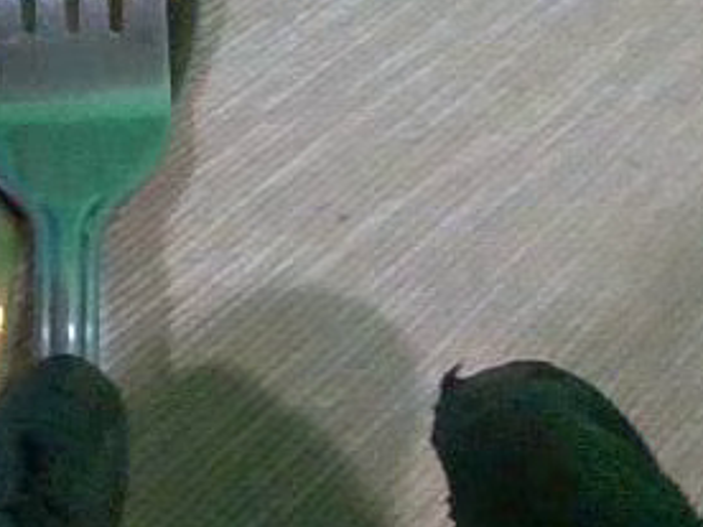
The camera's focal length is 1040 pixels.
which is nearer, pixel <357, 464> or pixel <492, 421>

That would be pixel <492, 421>.

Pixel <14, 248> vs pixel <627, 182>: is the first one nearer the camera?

Yep

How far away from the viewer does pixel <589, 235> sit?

Looks like 0.140 m.

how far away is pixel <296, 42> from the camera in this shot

It's roughly 0.145 m from the lens.

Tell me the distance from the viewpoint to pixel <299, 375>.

0.121 m from the camera.

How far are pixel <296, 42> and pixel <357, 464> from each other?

About 0.061 m, straight-line.

